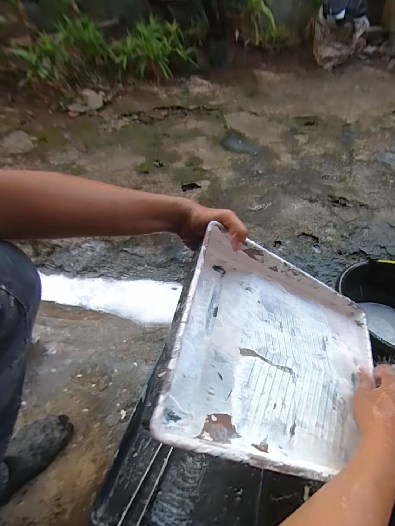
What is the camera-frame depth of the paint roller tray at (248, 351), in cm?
39.1
